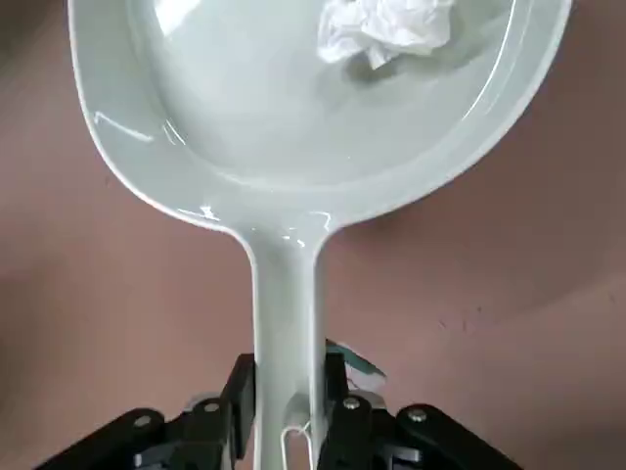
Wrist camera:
closer: point (568, 453) or point (186, 377) = point (568, 453)
closer: point (506, 106) or point (387, 395) = point (506, 106)
closer: point (529, 351) or point (375, 189) = point (375, 189)
depth reading for point (594, 399) (meters) = 0.25
